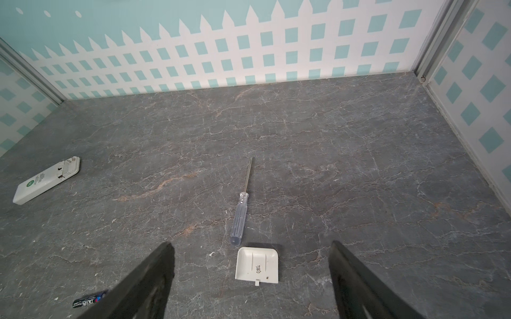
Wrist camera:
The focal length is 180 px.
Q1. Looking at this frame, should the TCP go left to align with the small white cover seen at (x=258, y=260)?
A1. No

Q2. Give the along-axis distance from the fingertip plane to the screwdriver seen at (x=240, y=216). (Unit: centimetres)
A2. 14.0

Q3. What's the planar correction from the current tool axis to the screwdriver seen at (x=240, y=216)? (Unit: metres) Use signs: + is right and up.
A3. [-0.014, -0.116]

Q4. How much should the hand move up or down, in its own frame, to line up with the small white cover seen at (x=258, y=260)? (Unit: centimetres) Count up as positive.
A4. -13.8

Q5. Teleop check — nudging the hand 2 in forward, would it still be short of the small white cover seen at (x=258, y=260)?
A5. Yes

